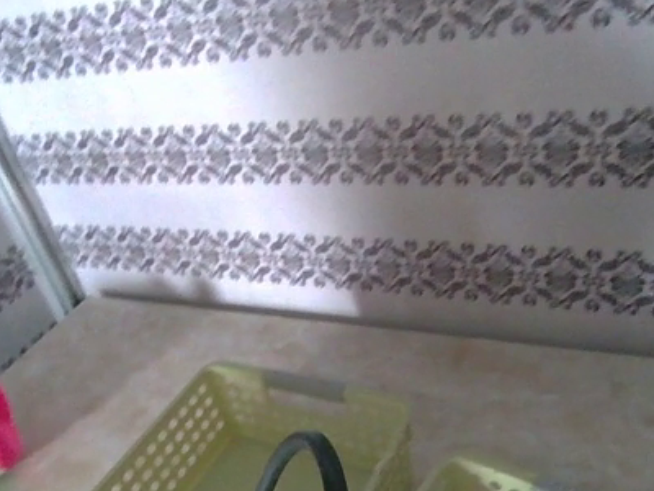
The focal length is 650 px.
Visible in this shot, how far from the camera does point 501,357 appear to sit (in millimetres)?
642

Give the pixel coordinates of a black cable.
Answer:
(334,481)

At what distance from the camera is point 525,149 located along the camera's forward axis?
57.0 cm

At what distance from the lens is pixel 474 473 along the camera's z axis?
440 millimetres

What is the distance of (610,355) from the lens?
2.005ft

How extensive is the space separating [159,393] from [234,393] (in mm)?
152

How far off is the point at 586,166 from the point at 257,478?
0.398 m

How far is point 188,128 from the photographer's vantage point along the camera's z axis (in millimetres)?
714

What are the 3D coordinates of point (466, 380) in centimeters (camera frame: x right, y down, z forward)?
(13.7, 13.3, 62.5)

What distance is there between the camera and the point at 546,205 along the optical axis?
0.589 meters

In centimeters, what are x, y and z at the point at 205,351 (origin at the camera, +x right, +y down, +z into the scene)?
(-14.4, 12.5, 75.3)

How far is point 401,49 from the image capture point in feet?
1.872

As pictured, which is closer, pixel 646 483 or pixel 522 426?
pixel 646 483

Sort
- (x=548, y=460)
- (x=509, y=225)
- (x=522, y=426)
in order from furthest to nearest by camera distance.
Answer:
(x=509, y=225)
(x=522, y=426)
(x=548, y=460)

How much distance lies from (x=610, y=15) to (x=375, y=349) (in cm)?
38.4

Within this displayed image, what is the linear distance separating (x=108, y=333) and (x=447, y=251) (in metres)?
0.455

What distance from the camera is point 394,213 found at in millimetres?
662

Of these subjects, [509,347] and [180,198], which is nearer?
[509,347]
